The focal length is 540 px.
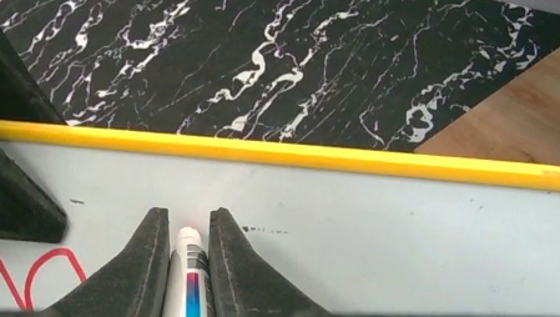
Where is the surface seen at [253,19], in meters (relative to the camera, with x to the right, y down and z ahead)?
(-0.030, -0.154, 0.599)

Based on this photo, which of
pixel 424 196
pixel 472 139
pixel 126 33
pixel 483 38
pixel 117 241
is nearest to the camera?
pixel 424 196

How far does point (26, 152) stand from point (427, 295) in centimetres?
14.4

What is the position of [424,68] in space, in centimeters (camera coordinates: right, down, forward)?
(13.3, -8.5, 53.1)

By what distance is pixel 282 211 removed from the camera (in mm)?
177

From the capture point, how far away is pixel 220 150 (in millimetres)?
173

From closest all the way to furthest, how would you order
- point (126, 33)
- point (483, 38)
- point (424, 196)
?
point (424, 196)
point (483, 38)
point (126, 33)

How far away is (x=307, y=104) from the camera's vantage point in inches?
20.41

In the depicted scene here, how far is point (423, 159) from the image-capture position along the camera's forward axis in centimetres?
16.8

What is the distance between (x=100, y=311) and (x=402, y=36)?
1.716ft

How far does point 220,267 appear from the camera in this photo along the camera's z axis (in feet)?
0.330

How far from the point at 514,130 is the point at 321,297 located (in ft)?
1.100

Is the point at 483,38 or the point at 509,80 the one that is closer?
the point at 509,80

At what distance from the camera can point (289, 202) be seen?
0.176 metres

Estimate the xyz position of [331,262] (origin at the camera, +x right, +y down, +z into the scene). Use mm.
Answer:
(16, 34, 181)

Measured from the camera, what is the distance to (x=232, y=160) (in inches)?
6.85

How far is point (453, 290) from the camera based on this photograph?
0.178 meters

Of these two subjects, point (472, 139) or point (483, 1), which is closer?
point (472, 139)

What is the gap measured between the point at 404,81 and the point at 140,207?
385mm

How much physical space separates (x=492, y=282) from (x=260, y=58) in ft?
1.381

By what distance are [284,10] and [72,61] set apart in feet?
0.810

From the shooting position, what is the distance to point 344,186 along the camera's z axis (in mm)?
172

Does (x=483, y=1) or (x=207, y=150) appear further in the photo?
(x=483, y=1)
